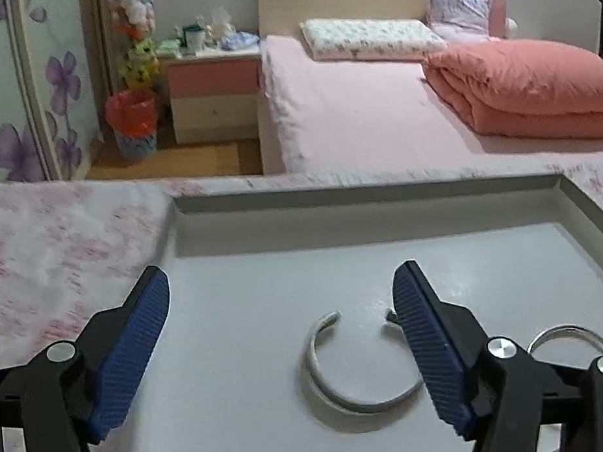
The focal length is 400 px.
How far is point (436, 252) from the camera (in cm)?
26.0
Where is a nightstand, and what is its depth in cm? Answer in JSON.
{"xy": [212, 86], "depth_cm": 186.0}
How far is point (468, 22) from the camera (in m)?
1.923
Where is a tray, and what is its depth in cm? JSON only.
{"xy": [226, 438], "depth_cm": 15.2}
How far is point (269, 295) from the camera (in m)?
0.233
